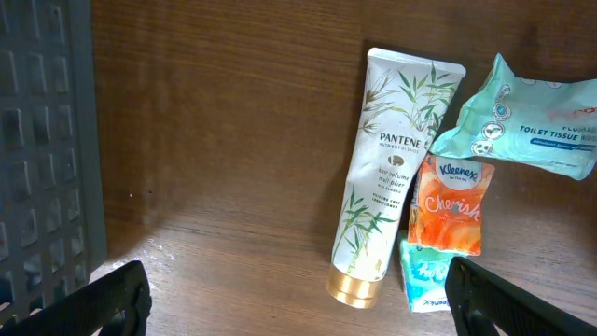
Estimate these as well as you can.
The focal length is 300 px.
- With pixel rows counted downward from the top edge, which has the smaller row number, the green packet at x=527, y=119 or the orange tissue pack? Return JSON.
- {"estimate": "the green packet"}
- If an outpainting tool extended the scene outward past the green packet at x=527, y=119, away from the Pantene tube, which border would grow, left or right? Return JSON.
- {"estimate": "right"}
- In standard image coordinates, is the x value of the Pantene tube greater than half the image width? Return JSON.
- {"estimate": "yes"}
